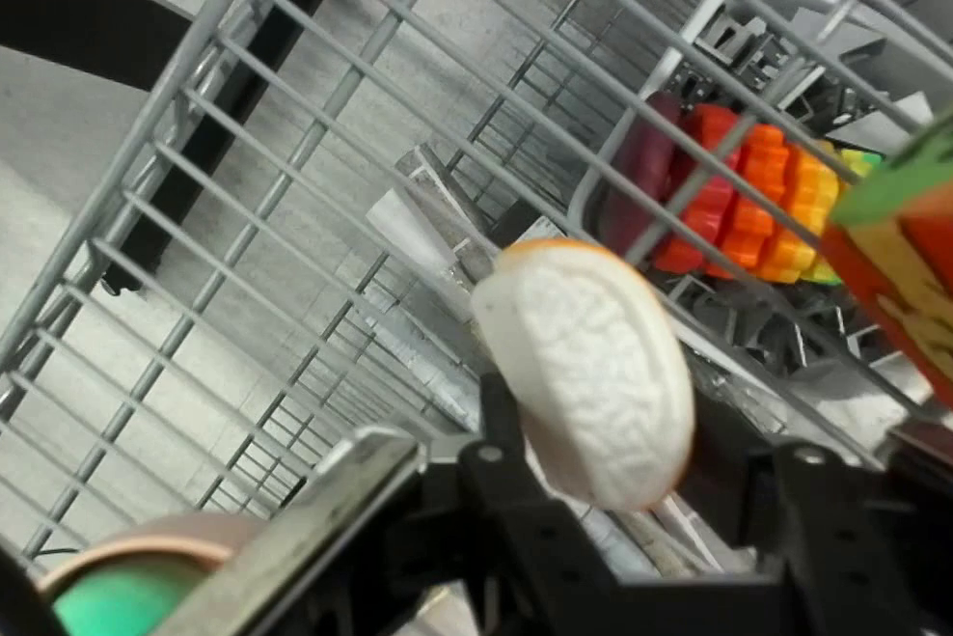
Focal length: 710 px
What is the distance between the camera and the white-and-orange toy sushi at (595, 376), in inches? The white-and-orange toy sushi at (595, 376) sits about 5.7in away.
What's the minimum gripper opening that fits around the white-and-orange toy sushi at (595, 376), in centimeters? Maybe 3.6cm.
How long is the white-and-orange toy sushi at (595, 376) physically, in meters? It comes to about 0.062m.
